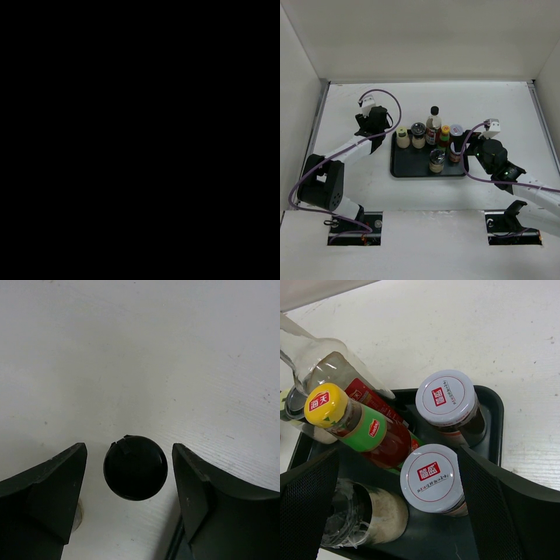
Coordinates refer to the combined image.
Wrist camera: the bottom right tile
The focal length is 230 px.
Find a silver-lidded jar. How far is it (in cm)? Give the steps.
Position in the image: (430, 478)
Edge pixels: (424, 445), (436, 512)
Span in the image = √((436 − 424)² + (512 − 445)²) = 68 px
True span ≈ 6.1 cm
Distance = focal length × true span / span in the image = 230 × 6.1 / 68 = 20.6 cm
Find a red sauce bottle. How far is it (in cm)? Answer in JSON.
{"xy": [375, 431], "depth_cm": 19.7}
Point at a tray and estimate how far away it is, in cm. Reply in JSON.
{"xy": [492, 405], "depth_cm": 29.5}
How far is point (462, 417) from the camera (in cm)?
22.5
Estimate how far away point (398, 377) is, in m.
0.401
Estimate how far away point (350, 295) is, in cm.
58.5
